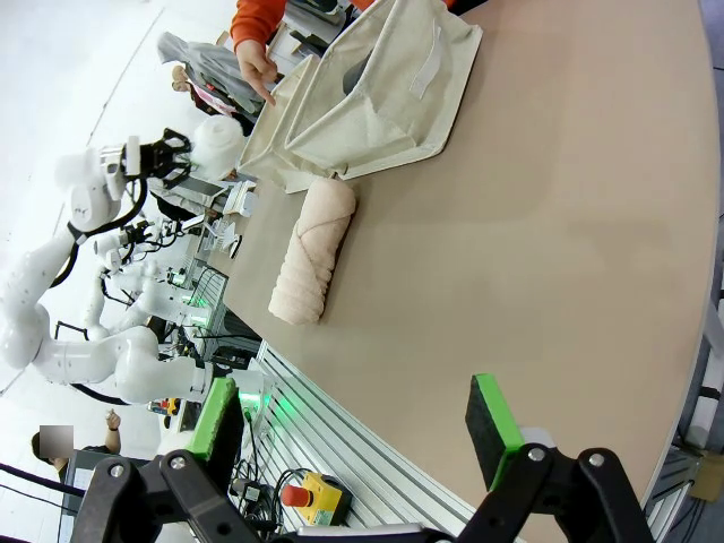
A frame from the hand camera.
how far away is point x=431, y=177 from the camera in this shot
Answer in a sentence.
The estimated depth of point x=431, y=177 from the camera is 47.1 centimetres.
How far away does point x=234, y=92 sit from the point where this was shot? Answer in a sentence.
Seen from the camera, point x=234, y=92 lies at a depth of 247.2 centimetres.
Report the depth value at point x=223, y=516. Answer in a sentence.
Point x=223, y=516 lies at roughly 8.3 centimetres from the camera.
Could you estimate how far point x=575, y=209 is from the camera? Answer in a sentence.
In this image, the depth of point x=575, y=209 is roughly 29.0 centimetres.
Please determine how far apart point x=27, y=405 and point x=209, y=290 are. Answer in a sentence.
A straight line from point x=27, y=405 to point x=209, y=290 would be 335.8 centimetres long.
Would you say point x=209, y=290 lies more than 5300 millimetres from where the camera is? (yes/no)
no
